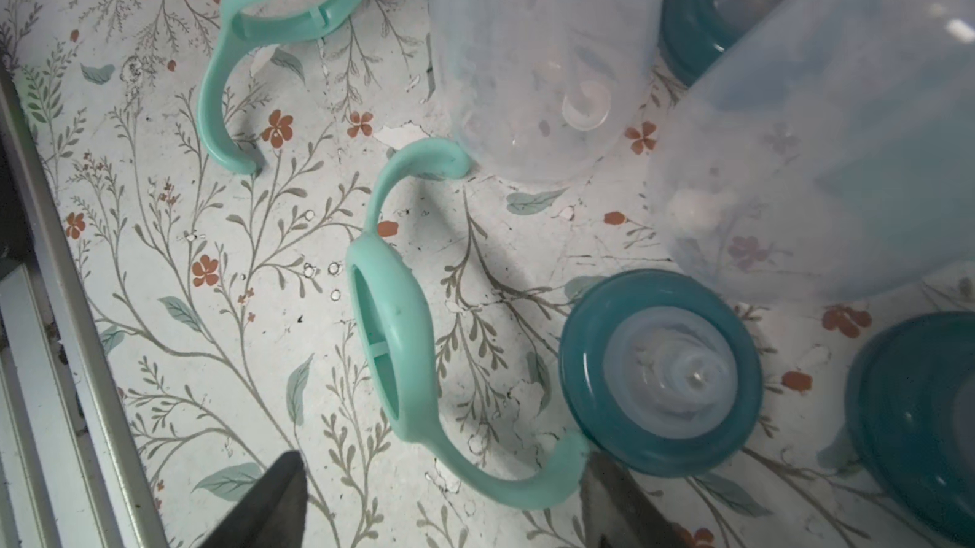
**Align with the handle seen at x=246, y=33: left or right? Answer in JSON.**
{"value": "left"}

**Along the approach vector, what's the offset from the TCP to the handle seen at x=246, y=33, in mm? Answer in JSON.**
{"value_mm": 151}

